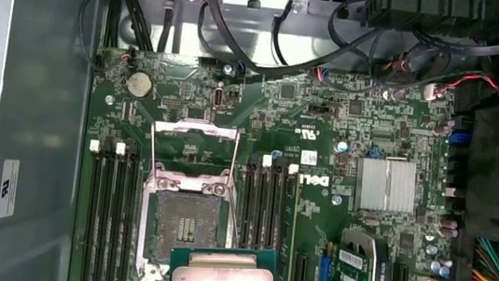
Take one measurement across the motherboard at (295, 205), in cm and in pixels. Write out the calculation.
True size ≈ 30.5 cm
Edges: (78, 188), (447, 217)
Size in the image = √((447 − 78)² + (217 − 188)²) = 370 px
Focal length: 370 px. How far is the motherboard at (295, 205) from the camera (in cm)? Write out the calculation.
Distance from the camera = focal length × true size ÷ size in the image = 370 × 30.5 ÷ 370 = 30.5 cm
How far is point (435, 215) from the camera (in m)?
0.30
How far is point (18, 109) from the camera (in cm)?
19.3
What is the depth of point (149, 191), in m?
0.30
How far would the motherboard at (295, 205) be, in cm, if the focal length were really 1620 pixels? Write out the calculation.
Distance from the camera = focal length × true size ÷ size in the image = 1620 × 30.5 ÷ 370 = 133.5 cm
